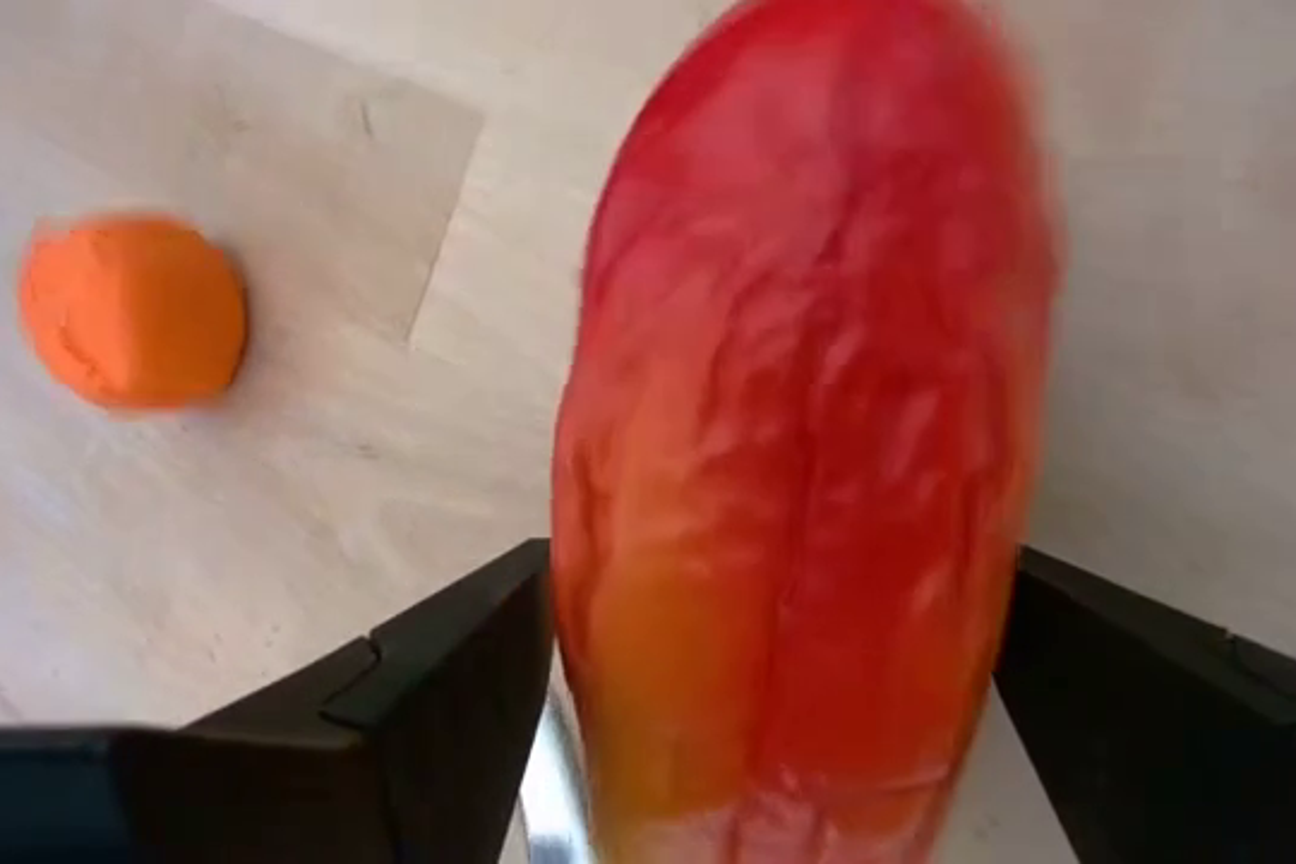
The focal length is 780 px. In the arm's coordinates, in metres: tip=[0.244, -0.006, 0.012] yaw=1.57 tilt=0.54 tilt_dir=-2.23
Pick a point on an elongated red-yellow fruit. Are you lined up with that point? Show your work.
Elongated red-yellow fruit: pixel (805, 399)
Spot straight below the gripper: (763, 566)
Gap right in the image ~ 0.018 m
Gap up in the image ~ 0.023 m
Image right, in the arm's axes = (cos(yaw), sin(yaw)) = (cos(1.57), sin(1.57)) = (0.001, 1.000)
Image up, in the arm's axes = (-sin(yaw), cos(yaw)) = (-1.000, 0.001)
Move = gap right * image right + gap up * image up = 0.018 * (0.001, 1.000) + 0.023 * (-1.000, 0.001) = (-0.023, 0.018) m
Target = tip + move = (0.244, -0.006) + (-0.023, 0.018) = (0.221, 0.012) m
Distance to move = sqrt((-0.023)**2 + 0.018**2) = 0.029 m
Lined up (within 0.02 m)? 0.029 >= 0.02, so no
